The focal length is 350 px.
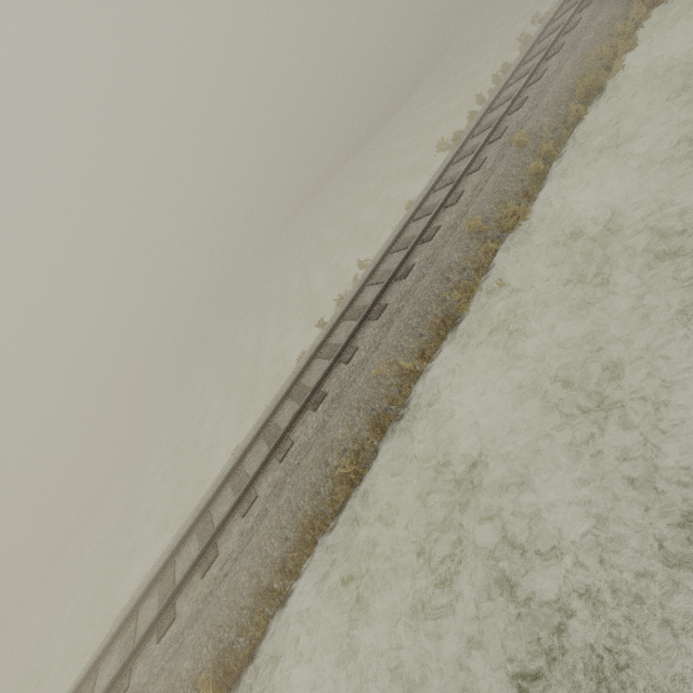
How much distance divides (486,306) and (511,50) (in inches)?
874

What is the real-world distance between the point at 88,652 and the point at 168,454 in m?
11.3

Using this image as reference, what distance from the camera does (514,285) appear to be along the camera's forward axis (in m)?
7.92

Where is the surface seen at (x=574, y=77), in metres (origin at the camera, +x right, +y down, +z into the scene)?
(6.50, -7.67, 9.88)

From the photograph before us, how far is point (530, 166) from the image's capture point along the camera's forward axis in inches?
342

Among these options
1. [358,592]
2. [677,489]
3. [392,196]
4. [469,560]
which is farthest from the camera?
[392,196]

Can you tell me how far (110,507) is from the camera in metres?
25.2

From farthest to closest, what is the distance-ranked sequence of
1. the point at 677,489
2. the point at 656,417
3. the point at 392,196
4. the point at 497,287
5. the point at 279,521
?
the point at 392,196, the point at 497,287, the point at 279,521, the point at 656,417, the point at 677,489

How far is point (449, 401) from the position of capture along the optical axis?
7.22 m

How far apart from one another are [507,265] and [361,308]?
13.2ft

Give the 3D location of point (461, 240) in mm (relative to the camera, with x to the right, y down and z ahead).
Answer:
(2886, -2642, 8672)

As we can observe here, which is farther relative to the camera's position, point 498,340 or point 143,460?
point 143,460

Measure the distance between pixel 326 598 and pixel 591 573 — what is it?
4489 mm

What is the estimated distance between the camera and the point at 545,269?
295 inches

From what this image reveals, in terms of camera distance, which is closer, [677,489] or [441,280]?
[677,489]

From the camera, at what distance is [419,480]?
6.52 meters

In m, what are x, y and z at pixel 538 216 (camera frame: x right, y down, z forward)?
(4.68, -3.18, 8.44)

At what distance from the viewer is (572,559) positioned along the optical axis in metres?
4.12

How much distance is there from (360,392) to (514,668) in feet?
16.1

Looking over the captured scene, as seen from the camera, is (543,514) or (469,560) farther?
(469,560)

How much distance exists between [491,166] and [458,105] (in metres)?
16.3

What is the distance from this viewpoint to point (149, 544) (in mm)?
15219

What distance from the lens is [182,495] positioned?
52.6ft
